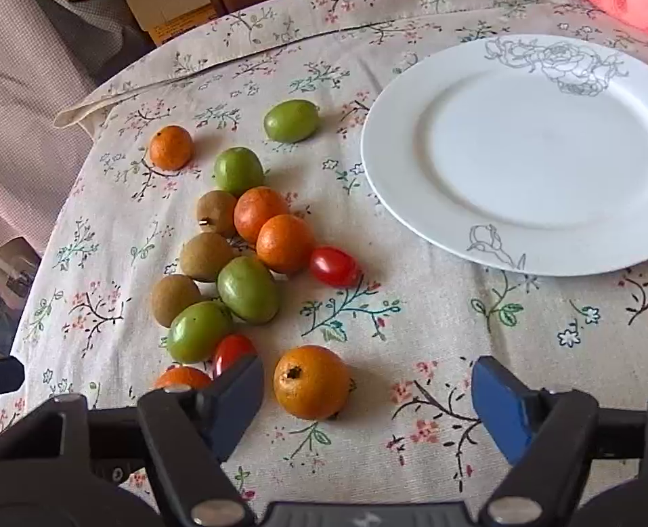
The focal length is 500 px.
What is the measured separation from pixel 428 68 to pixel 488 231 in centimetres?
14.9

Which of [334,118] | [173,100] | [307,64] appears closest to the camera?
[334,118]

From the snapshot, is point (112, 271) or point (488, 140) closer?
point (488, 140)

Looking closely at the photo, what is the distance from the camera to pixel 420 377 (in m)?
0.211

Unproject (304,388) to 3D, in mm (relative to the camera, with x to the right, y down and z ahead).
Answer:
(-8, 51, 201)

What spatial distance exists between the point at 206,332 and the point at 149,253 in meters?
0.105

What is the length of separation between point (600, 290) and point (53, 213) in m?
0.697

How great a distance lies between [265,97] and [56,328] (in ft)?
0.766

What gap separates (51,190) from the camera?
25.51 inches

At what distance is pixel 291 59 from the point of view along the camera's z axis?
1.362 feet

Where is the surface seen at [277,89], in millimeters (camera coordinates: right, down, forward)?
(-38, -138, 385)

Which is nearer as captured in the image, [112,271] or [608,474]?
[608,474]

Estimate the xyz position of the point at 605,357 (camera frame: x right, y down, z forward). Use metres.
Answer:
(0.119, 0.042, 0.189)

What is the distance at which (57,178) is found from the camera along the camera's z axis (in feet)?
2.113

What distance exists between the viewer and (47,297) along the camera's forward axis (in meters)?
0.333

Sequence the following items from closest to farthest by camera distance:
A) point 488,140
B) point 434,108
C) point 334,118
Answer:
point 488,140
point 434,108
point 334,118

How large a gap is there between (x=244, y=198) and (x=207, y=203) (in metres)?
0.027

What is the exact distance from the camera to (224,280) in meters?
0.250

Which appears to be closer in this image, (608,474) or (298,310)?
(608,474)

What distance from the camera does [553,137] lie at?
26.8 cm

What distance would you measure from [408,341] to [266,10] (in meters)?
0.346

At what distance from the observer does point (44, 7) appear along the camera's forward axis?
510 millimetres

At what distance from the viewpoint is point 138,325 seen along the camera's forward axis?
0.284 meters
